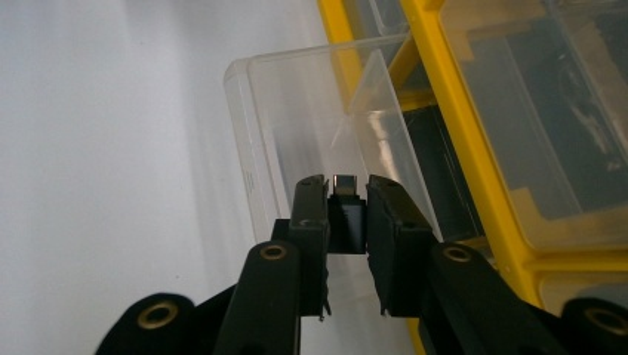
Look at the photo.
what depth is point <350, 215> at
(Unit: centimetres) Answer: 9.7 cm
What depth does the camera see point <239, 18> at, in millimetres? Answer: 279 mm
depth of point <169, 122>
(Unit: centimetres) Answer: 24.7 cm
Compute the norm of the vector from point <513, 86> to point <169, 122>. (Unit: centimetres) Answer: 22.5 cm
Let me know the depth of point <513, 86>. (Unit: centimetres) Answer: 12.4 cm
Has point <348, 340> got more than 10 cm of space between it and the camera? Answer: Yes
